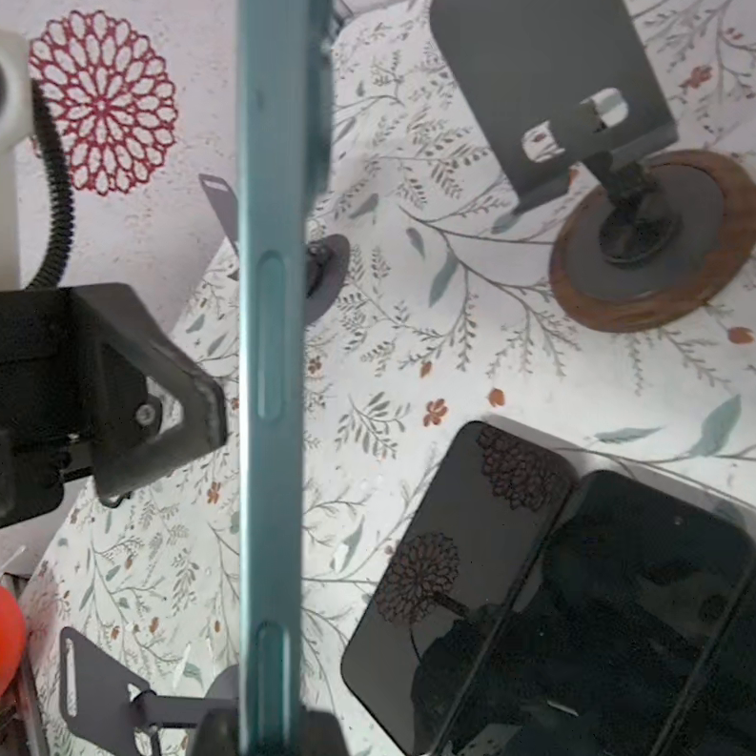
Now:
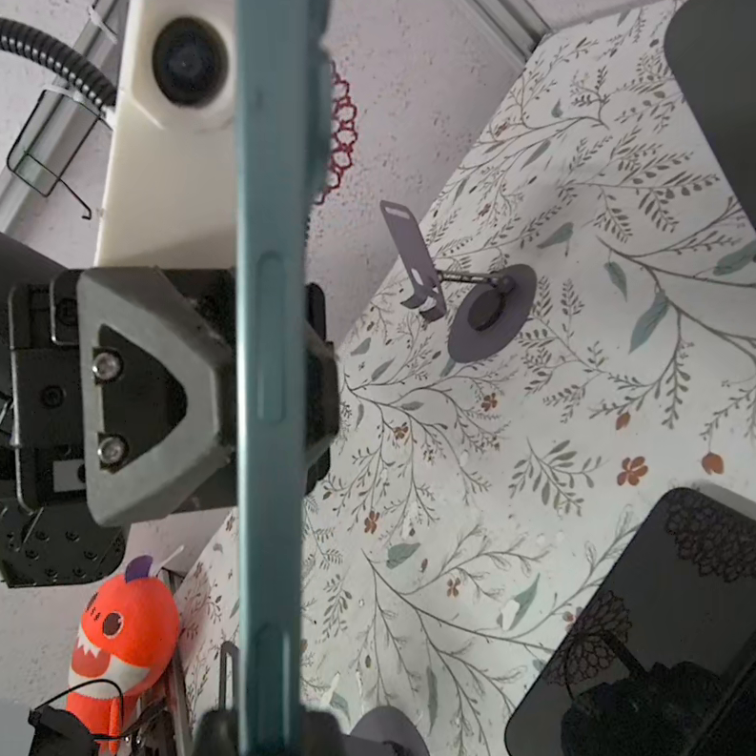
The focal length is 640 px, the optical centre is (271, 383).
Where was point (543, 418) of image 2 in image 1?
[361, 374]
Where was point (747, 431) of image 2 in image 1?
[521, 366]
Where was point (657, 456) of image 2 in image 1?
[454, 396]
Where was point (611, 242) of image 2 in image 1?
[410, 210]
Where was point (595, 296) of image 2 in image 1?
[399, 259]
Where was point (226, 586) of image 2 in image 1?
[75, 580]
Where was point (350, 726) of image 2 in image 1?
[203, 690]
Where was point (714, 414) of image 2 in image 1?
[496, 355]
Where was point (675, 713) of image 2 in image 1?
[476, 617]
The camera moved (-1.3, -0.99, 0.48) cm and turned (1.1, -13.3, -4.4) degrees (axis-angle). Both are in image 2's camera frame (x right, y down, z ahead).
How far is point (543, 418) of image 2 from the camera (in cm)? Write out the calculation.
In image 1: (361, 374)
Lens distortion: small
Without the rotation = (361, 374) rotated by (-1.1, 13.3, 4.4) degrees = (520, 399)
Shift in x = 520 − 543 = -23 px
Pixels from centre = 520 − 271 = 249 px
Depth = (focal length × move right − pixels from centre × move ahead) ÷ shift = (640 × (-1.3) − 249 × 0.48) ÷ (-23) = (-832 − 119.52) ÷ (-23) = -951.52 ÷ (-23) = 41.4 cm
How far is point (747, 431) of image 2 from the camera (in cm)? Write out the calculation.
In image 1: (521, 366)
Lens distortion: small
Without the rotation = (521, 366) rotated by (-1.1, 13.3, 4.4) degrees = (713, 405)
Shift in x = 713 − 747 = -34 px
Pixels from centre = 713 − 271 = 442 px
Depth = (focal length × move right − pixels from centre × move ahead) ÷ shift = (640 × (-1.3) − 442 × 0.48) ÷ (-34) = (-832 − 212.16) ÷ (-34) = -1044.16 ÷ (-34) = 30.7 cm
